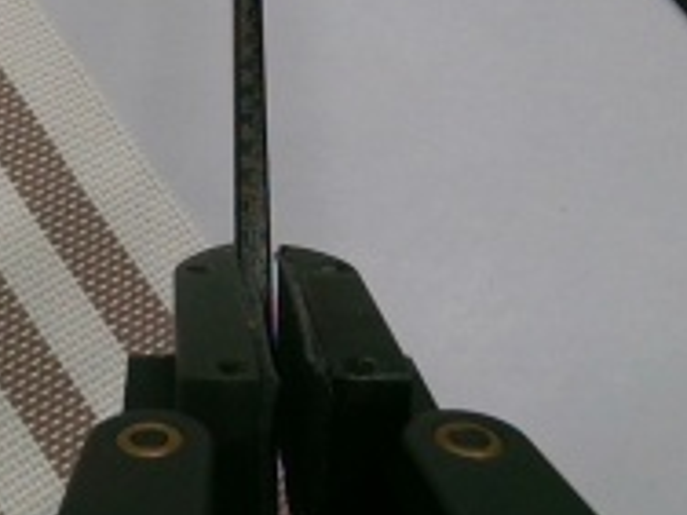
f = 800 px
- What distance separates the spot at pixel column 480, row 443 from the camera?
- It's roughly 7.5 centimeters from the lens.
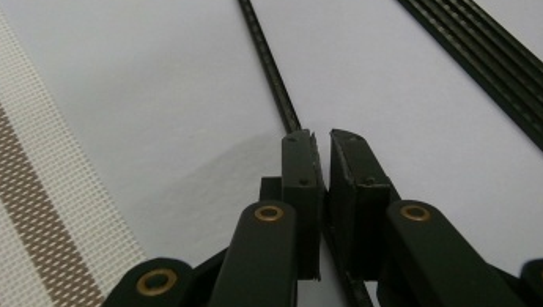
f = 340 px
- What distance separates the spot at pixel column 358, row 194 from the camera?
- It's roughly 7.4 centimeters from the lens.
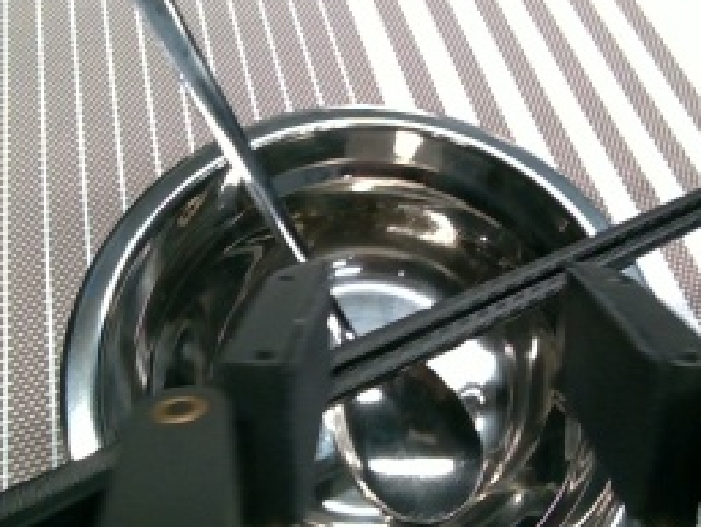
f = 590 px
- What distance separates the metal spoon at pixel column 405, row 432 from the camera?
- It's roughly 15.5 centimeters from the lens.
